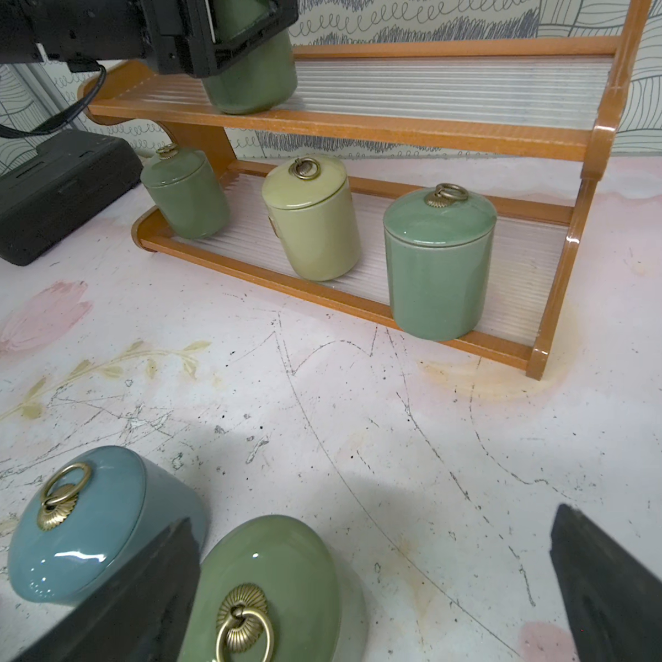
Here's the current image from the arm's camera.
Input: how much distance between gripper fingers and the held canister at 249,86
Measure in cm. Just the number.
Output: 29.8
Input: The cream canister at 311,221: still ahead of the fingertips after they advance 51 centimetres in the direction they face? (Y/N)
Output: N
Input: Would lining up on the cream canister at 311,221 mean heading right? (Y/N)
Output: N
